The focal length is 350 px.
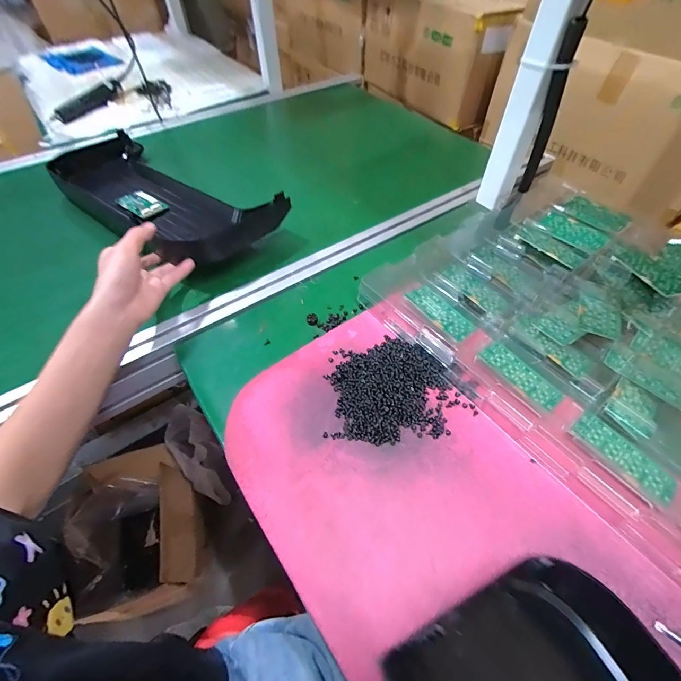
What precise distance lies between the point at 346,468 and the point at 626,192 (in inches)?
36.29

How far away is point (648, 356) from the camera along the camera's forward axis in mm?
408

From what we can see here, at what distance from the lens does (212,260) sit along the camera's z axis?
1.639ft

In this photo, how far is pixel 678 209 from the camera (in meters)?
0.76

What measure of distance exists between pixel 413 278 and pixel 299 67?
62.04 inches

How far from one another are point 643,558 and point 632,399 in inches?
6.15

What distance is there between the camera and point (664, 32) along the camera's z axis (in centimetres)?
64.9

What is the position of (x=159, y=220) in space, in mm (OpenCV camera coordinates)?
(-289, -191, 562)

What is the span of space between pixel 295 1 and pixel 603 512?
1.85 meters

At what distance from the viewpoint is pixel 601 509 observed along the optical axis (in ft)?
1.03

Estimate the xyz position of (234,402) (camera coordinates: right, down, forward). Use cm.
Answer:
(-11.7, 6.9, 38.9)

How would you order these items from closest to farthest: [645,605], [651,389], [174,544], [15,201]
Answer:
1. [645,605]
2. [651,389]
3. [15,201]
4. [174,544]

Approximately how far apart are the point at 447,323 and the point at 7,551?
1.472 ft

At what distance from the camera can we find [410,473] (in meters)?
0.34

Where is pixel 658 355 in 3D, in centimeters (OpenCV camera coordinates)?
(36.7, 1.7, 40.7)

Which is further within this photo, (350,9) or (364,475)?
(350,9)

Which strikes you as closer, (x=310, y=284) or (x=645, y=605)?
(x=645, y=605)

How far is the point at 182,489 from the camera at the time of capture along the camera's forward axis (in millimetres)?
844

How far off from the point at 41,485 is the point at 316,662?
0.34m

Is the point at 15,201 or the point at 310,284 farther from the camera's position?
the point at 15,201

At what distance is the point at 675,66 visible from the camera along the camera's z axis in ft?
2.16

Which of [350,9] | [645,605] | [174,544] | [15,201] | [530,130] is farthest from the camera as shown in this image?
[350,9]

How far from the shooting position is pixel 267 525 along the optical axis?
0.31m
